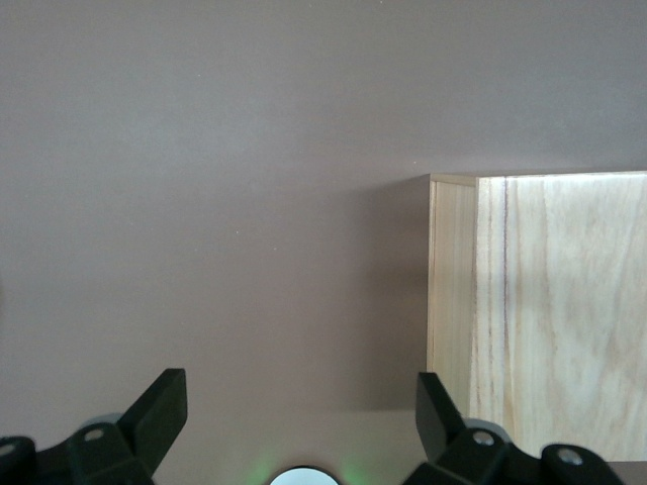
With respect to the fingers, the box @ (546, 302) is located on the right.
In the pointing direction, the distance still to close between the jaws and the box @ (546, 302) is 26.4cm.
